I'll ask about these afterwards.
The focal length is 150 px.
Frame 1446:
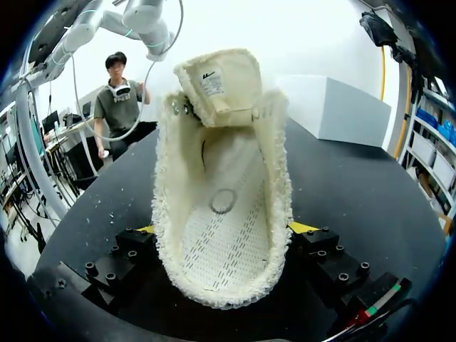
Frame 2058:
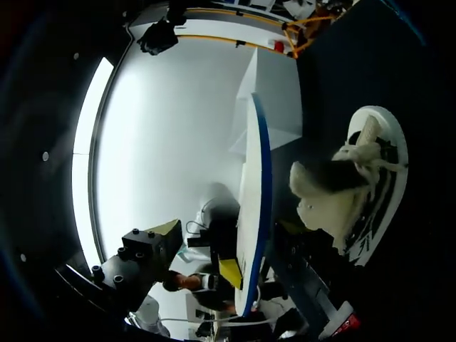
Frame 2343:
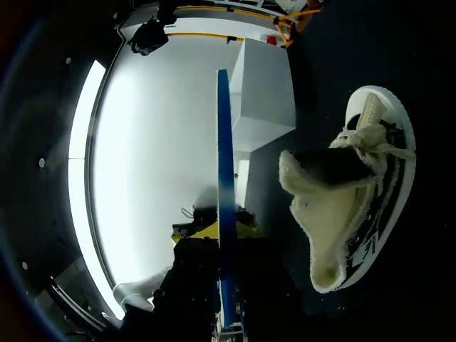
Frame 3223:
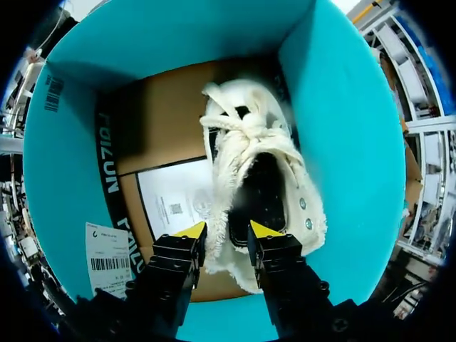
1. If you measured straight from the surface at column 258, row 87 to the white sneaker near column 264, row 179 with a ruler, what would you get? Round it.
Approximately 8 cm.
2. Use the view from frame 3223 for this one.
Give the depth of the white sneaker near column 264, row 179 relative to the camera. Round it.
Approximately 13 cm.
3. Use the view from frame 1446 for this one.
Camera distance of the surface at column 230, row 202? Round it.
Approximately 13 cm.
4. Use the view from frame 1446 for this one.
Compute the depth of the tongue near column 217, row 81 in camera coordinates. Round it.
Approximately 14 cm.
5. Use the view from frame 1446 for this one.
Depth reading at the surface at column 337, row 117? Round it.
Approximately 26 cm.
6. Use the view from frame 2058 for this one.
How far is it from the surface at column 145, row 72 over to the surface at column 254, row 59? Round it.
Approximately 182 cm.
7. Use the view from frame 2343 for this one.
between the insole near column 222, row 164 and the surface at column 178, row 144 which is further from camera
The surface at column 178, row 144.
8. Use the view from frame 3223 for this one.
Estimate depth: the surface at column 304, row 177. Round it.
Approximately 10 cm.
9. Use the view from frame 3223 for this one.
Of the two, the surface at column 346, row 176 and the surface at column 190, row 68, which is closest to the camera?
The surface at column 346, row 176.
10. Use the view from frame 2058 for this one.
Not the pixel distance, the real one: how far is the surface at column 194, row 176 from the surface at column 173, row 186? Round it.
Approximately 25 cm.
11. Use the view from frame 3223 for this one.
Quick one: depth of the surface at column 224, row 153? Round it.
Approximately 11 cm.
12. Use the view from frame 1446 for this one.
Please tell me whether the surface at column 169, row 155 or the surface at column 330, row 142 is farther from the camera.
The surface at column 330, row 142.
